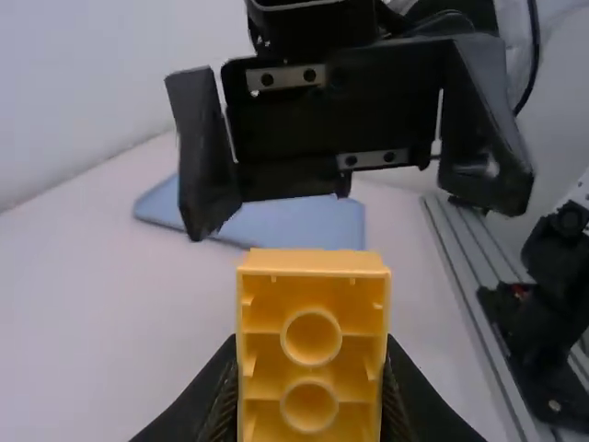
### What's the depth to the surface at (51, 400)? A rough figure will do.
12 inches.

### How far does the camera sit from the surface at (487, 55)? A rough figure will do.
5 inches.

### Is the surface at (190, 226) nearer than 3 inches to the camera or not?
Nope.

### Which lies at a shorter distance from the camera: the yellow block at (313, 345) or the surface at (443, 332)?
The yellow block at (313, 345).

